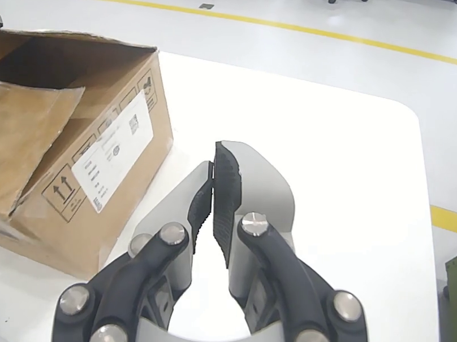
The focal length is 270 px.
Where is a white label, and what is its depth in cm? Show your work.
Position in the image: (102, 167)
Edge pixels: (85, 192), (146, 104)
Size in the image = √((146 − 85)² + (192 − 104)²) = 107 px
Physical size ≈ 12.3 cm
Depth = focal length × physical size / size in the image = 270 × 12.3 / 107 = 31.0 cm
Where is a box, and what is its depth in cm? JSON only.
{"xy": [39, 147], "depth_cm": 22.3}
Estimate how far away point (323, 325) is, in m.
0.062
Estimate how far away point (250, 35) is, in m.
2.047
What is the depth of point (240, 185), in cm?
10.2
